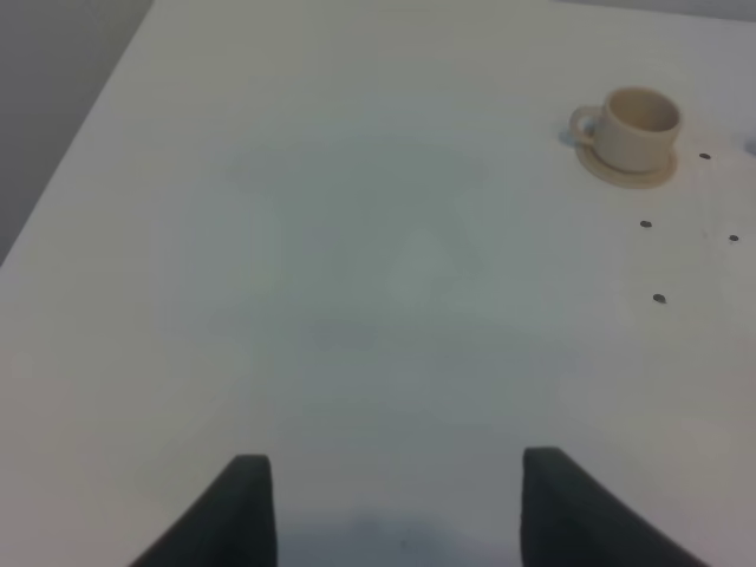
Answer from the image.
How far across, left or right, is the teacup @ (639, 123) from the jaws (cm)?
=> 15.6 centimetres to the right
From the tips of the fingers, how far forward along the approach axis is the teacup @ (639, 123) (cm)?
=> approximately 34.7 centimetres
